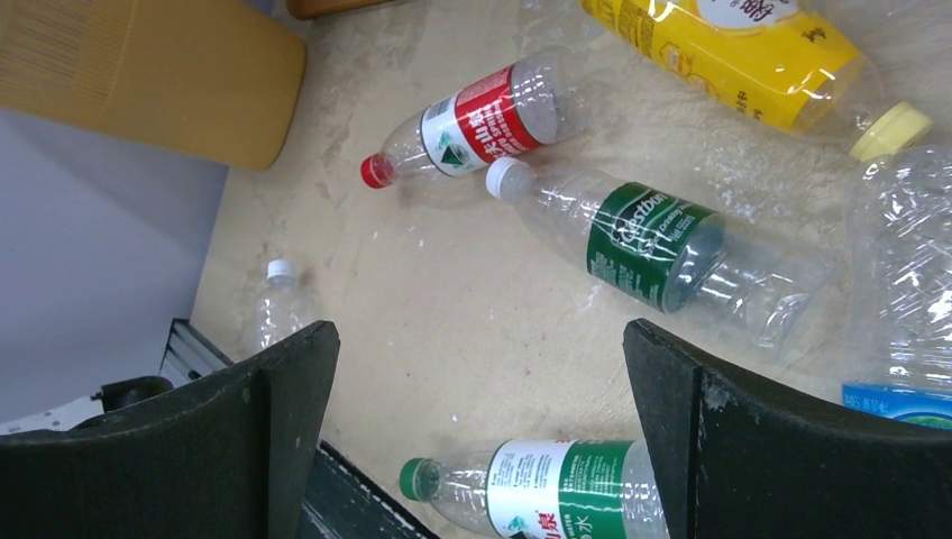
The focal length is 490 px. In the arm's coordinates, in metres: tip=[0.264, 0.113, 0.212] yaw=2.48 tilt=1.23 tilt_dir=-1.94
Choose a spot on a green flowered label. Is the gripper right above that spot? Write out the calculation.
Green flowered label: at (646, 221)
Where the gripper would land: (688, 358)
Offset right in the image ≈ 0.005 m (measured parallel to the ground, though from here the point appears left of the landing spot)
Offset up in the image ≈ 0.071 m
Image right, in the arm's axes = (cos(yaw), sin(yaw)) = (cos(2.48), sin(2.48)) = (-0.789, 0.614)
Image up, in the arm's axes = (-sin(yaw), cos(yaw)) = (-0.614, -0.789)
Move = offset right × image right + offset up × image up = 0.005 × (-0.789, 0.614) + 0.071 × (-0.614, -0.789) = (-0.048, -0.053) m
Target = tip + move = (0.264, 0.113) + (-0.048, -0.053) = (0.216, 0.060) m
Length of the move = √((-0.048)² + (-0.053)²) = 0.072 m
Lined up (within 0.02 m)? 0.072 ≥ 0.02, so no
